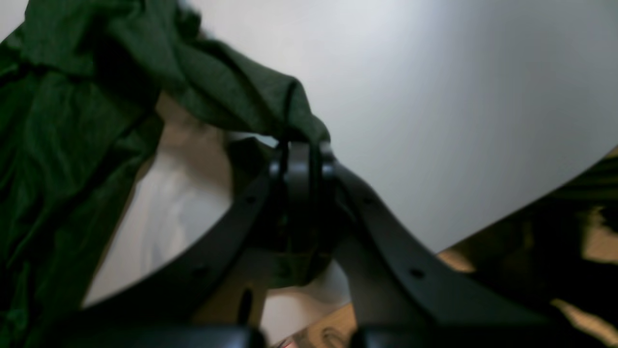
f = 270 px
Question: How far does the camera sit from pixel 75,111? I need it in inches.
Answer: Estimated at 7.8 inches.

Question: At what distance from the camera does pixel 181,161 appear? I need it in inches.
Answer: Its depth is about 8.5 inches.

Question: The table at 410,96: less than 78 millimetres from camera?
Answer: Nope

